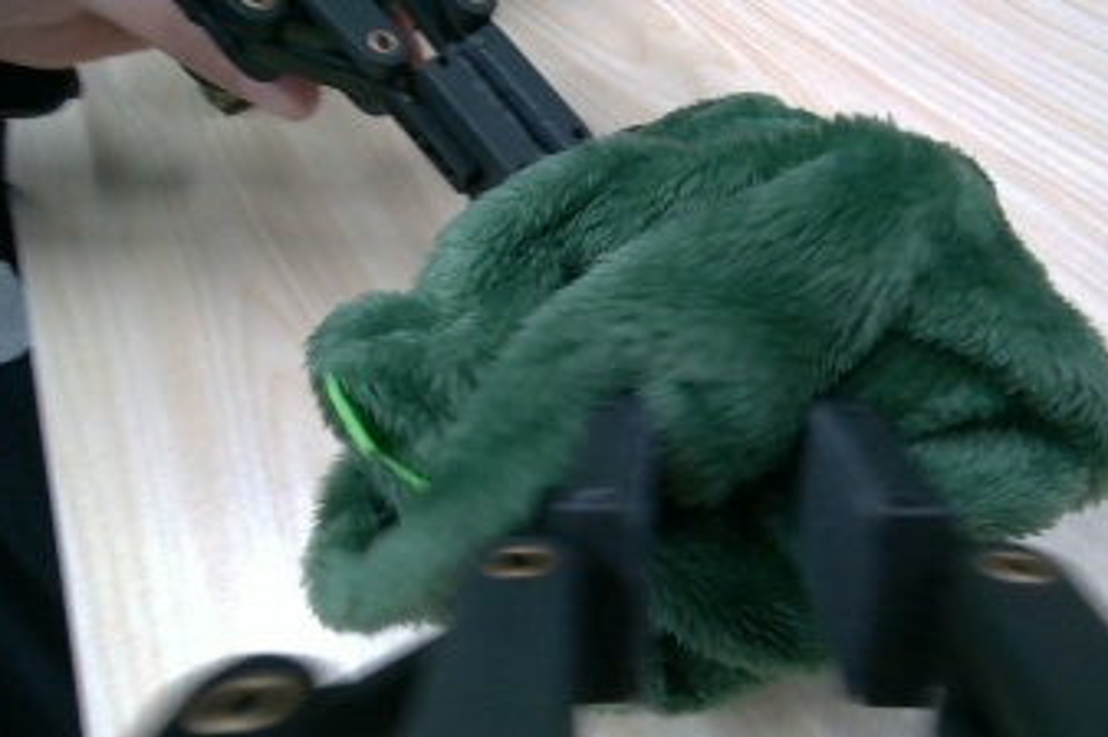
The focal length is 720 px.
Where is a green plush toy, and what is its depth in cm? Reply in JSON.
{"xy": [757, 258], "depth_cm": 9.1}
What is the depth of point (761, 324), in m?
0.09
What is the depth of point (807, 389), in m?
0.09
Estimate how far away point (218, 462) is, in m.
0.20
